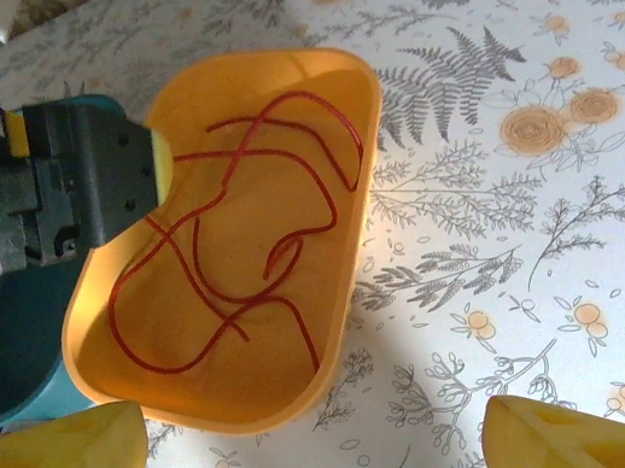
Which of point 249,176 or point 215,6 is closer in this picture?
point 249,176

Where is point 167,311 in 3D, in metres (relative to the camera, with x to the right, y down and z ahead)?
(-0.101, 0.054, 0.325)

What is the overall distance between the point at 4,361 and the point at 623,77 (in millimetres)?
489

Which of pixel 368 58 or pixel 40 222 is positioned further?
pixel 368 58

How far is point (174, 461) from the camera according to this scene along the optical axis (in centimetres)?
28.6

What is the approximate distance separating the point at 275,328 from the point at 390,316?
73 millimetres

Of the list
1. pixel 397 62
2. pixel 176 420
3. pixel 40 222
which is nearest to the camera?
pixel 40 222

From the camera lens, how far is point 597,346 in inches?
9.86

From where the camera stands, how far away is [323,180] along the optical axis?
34.3cm

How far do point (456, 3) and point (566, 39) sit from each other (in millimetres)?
94

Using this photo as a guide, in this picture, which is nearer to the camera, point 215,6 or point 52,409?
point 52,409

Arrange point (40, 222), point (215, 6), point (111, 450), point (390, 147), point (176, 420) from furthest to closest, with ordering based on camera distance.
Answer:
point (215, 6) > point (390, 147) > point (176, 420) > point (40, 222) > point (111, 450)

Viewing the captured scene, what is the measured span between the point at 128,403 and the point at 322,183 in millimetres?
266

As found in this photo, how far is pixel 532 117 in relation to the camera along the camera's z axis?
12.69 inches

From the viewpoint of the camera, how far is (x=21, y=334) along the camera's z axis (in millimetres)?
359

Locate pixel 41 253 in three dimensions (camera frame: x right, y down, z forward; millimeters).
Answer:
(-107, 8, 184)

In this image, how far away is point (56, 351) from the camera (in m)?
0.343

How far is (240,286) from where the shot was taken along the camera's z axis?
322 millimetres

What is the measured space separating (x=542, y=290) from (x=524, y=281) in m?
0.011

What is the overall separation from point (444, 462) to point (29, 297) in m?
0.331

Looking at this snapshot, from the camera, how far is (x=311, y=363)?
28.5 cm

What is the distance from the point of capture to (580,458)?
6.5 centimetres

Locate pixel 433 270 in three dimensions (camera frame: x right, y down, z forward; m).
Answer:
(0.076, 0.023, 0.295)
